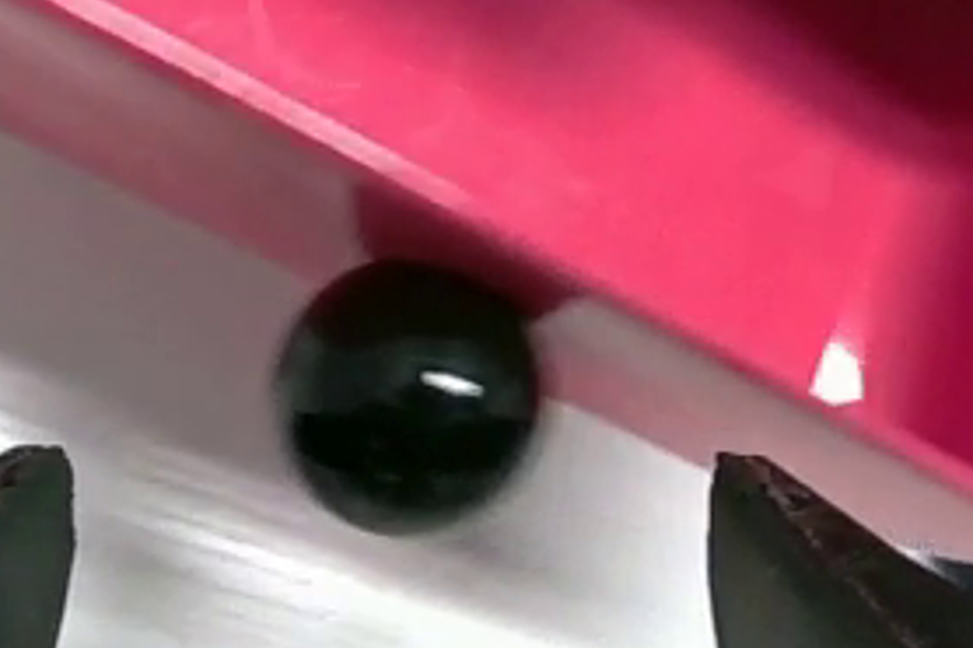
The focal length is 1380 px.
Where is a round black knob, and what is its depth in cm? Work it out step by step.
Pixel: (407, 366)
Opposite edges: (377, 265), (442, 524)
Apparent size = √((442 - 377)² + (524 - 265)²) = 267 px
True size ≈ 2.9 cm
Distance from the camera = focal length · true size / apparent size = 1380 · 2.9 / 267 = 15.0 cm
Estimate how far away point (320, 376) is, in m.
0.146
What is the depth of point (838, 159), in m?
0.219
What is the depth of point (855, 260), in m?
0.219
